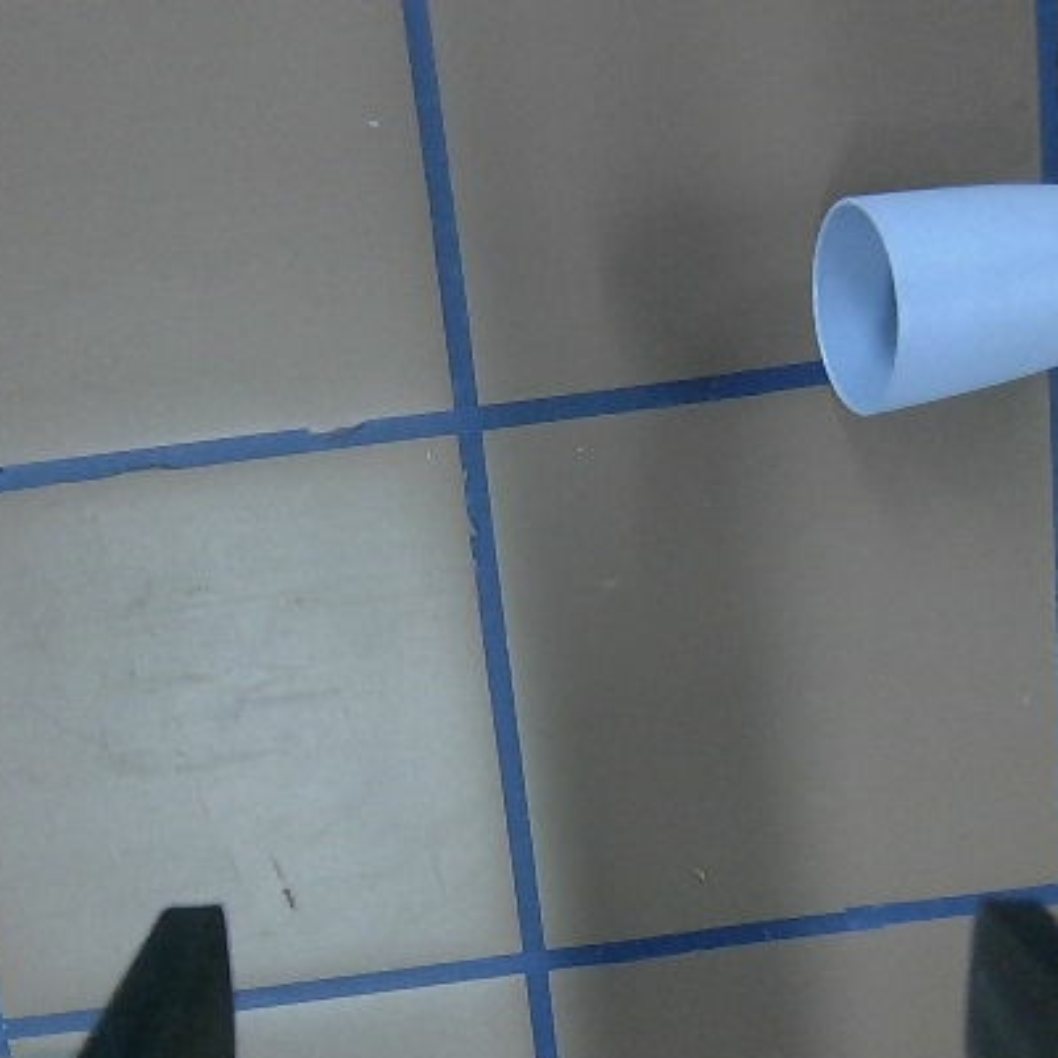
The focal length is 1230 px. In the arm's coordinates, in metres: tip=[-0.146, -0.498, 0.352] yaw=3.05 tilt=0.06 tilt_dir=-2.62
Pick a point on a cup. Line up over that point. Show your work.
Cup: at (948, 291)
Where the gripper would land: (518, 575)
Offset right in the picture ≈ 0.144 m
Offset up in the picture ≈ 0.103 m
Picture right, in the arm's axes = (cos(yaw), sin(yaw)) = (cos(3.05), sin(3.05)) = (-0.996, 0.091)
Picture up, in the arm's axes = (-sin(yaw), cos(yaw)) = (-0.091, -0.996)
Move = offset right · picture right + offset up · picture up = 0.144 · (-0.996, 0.091) + 0.103 · (-0.091, -0.996) = (-0.153, -0.089) m
New position = tip + move = (-0.146, -0.498) + (-0.153, -0.089) = (-0.299, -0.587) m
Length of the move = √((-0.153)² + (-0.089)²) = 0.177 m
Lined up before moving (within 0.02 m)? 0.177 ≥ 0.02, so no
